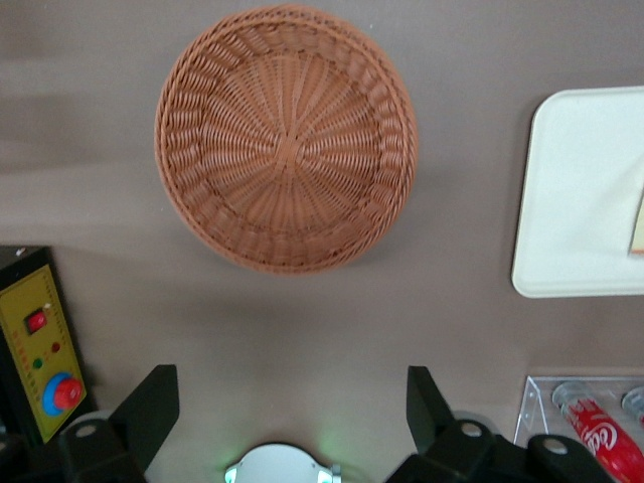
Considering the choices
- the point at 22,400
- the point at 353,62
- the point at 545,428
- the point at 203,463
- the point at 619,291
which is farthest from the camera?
the point at 203,463

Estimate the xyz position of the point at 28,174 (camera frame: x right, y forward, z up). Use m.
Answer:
(-0.389, 0.509, 0.095)

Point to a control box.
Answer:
(40, 341)

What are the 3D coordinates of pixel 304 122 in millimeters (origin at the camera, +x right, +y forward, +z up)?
(-24, 463, 148)

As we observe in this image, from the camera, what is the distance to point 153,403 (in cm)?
12.7

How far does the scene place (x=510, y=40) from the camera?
1.419ft

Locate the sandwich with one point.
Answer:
(639, 226)

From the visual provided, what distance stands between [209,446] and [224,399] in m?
0.110

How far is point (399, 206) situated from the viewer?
1.458 ft

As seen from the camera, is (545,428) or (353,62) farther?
(545,428)

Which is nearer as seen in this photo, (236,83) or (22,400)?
(236,83)

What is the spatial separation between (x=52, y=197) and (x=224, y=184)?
9.44 inches

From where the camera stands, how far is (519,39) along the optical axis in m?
0.432

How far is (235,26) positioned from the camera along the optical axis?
390 mm

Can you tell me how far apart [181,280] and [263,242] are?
14.6cm

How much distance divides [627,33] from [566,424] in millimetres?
551

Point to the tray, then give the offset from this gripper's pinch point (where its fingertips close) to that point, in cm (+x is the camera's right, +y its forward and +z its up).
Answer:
[580,192], offset (33.5, 32.6, 12.1)

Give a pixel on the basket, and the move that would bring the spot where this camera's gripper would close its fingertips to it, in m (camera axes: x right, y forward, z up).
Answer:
(286,140), offset (-0.034, 0.308, 0.181)

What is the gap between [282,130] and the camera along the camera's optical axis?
1.535ft

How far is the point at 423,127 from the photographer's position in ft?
1.540

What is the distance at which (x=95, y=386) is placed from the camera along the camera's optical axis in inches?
25.04
